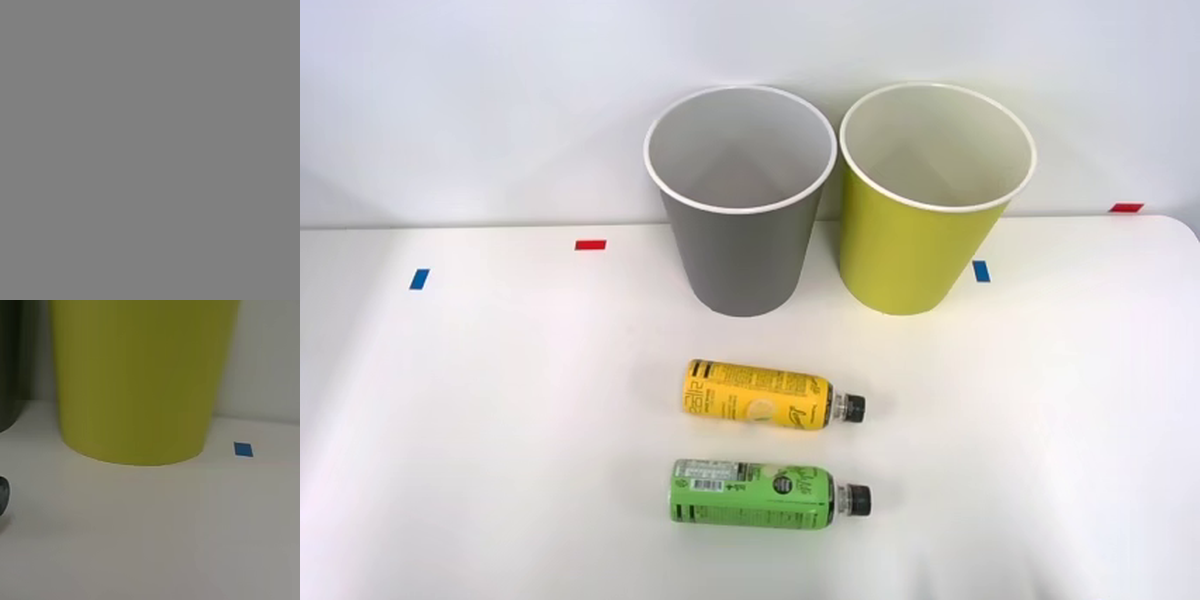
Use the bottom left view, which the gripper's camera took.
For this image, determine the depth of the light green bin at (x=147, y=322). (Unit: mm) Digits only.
444

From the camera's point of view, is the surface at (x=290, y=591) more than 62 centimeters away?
no

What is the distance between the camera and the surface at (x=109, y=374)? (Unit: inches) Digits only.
18.4

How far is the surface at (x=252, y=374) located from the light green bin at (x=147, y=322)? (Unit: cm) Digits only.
23.9

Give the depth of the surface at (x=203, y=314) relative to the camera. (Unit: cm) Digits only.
45.7

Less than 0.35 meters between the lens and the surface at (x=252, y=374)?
no

